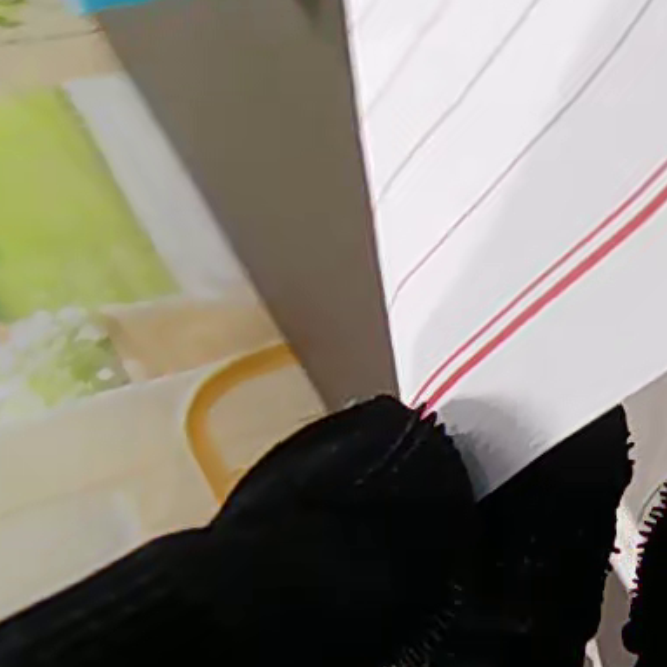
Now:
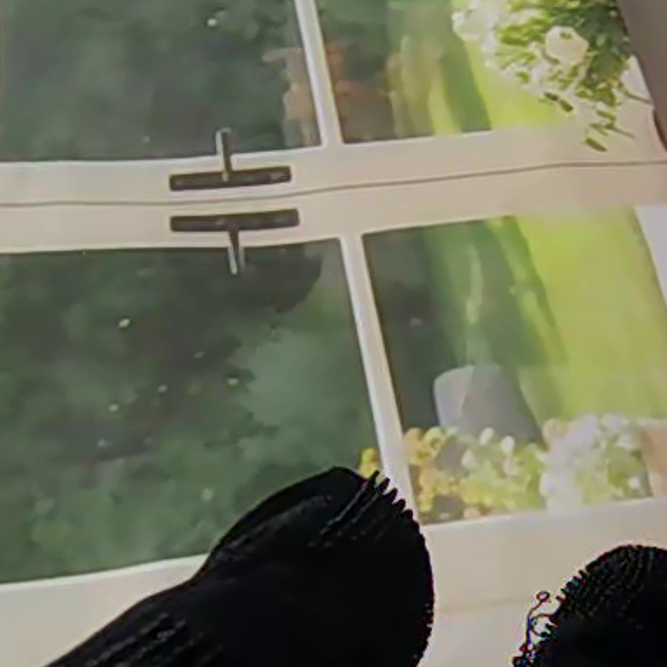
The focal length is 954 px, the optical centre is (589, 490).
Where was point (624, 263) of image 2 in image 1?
[59, 145]
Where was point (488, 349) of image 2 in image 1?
out of view
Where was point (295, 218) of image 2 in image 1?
out of view
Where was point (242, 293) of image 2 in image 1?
out of view
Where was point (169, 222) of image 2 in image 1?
out of view
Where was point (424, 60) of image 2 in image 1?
out of view
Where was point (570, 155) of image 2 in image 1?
out of view
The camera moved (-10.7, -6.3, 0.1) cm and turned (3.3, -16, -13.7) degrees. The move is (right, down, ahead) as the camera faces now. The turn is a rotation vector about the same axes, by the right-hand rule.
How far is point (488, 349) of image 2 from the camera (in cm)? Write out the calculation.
Same point in image 1: out of view, so can't triangulate
Depth by eye ≈ 52.9 cm
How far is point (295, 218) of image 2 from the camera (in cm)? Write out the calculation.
Same point in image 1: out of view, so can't triangulate
Depth by eye ≈ 54.6 cm
